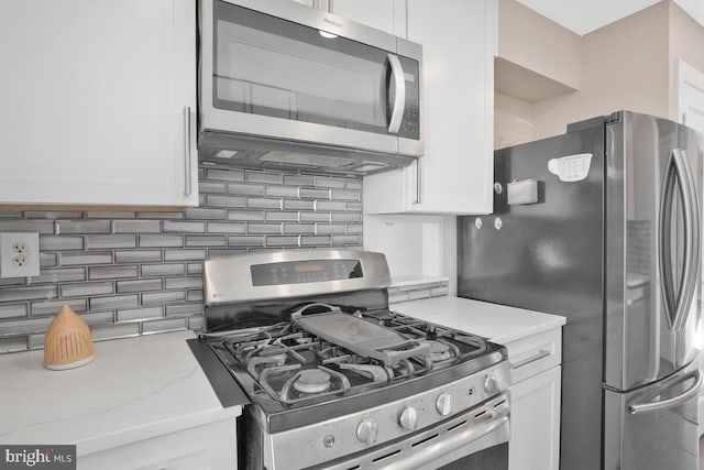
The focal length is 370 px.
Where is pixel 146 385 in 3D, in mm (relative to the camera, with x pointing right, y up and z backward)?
(-495, -364, -904)

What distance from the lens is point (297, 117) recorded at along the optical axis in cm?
119

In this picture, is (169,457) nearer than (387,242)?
Yes

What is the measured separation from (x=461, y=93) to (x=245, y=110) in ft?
3.31

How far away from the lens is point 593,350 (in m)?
1.50

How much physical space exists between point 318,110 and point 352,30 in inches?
12.5

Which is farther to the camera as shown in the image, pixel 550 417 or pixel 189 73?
pixel 550 417

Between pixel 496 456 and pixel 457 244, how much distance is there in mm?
1167

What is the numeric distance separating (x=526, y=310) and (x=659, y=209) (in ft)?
2.16

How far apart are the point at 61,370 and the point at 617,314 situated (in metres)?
1.83

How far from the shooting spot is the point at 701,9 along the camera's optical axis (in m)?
2.30

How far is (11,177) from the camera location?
0.87 metres

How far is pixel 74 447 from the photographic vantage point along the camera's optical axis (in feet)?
2.19

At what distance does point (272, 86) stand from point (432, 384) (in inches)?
38.4

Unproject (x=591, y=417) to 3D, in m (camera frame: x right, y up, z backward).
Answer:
(0.96, -0.73, -1.50)

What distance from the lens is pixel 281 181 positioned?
158 cm

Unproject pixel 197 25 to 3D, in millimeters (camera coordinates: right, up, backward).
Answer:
(-453, 612, -1098)

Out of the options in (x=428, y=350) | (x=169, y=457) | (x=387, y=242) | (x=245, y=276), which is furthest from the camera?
(x=387, y=242)

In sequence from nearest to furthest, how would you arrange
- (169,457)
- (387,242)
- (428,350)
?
(169,457) → (428,350) → (387,242)

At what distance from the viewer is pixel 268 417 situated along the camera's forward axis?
2.48ft

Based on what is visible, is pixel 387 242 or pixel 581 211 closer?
pixel 581 211

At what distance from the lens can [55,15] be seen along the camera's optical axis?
2.99 ft

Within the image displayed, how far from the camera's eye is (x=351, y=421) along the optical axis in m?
0.83
